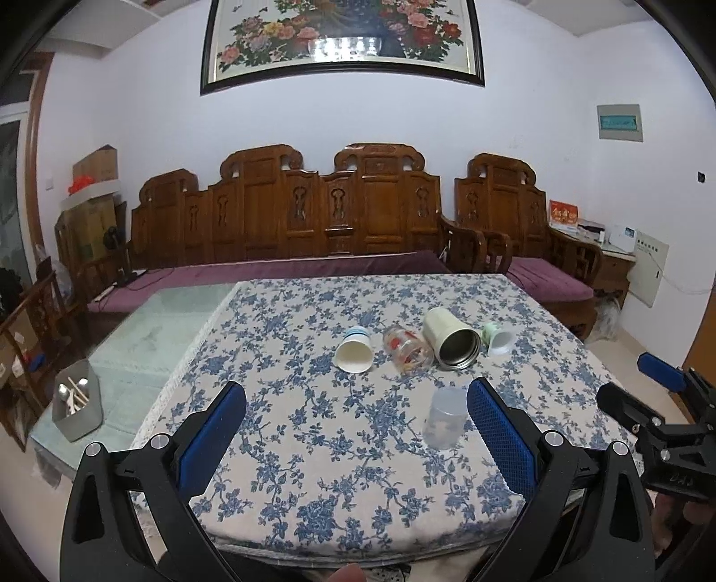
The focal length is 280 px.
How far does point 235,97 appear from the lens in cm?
121.7

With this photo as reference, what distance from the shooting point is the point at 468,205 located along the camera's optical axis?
1.505m

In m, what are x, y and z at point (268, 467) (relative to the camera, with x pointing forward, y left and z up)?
(0.323, 0.124, -0.228)

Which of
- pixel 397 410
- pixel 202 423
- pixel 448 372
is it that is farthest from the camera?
pixel 448 372

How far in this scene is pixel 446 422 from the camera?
32.1 cm

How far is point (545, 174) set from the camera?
1.421 metres

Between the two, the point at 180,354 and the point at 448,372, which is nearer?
the point at 448,372

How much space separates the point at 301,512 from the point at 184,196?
1.830m

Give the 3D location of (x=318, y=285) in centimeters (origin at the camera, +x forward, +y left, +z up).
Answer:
(88.0, 12.4, 6.1)

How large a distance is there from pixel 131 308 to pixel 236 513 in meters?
1.212

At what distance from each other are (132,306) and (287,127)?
1286mm

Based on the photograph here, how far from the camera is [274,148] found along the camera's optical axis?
136.8 cm

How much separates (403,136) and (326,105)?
19.15 inches

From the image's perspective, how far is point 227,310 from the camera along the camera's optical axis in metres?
0.729

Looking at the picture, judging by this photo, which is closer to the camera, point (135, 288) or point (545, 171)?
point (135, 288)

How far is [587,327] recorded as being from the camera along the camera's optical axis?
3.694ft

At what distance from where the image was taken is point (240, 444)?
1.149 feet

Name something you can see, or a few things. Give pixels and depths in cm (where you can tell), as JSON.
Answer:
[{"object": "clear plastic cup", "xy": [443, 417]}, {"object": "grey utensil box", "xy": [77, 405]}, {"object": "printed glass", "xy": [408, 349]}, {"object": "cream steel-lined tumbler", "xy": [451, 339]}, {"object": "small green-and-white cup", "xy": [498, 339], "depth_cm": 52.5}, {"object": "white paper cup", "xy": [355, 350], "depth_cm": 49.6}]
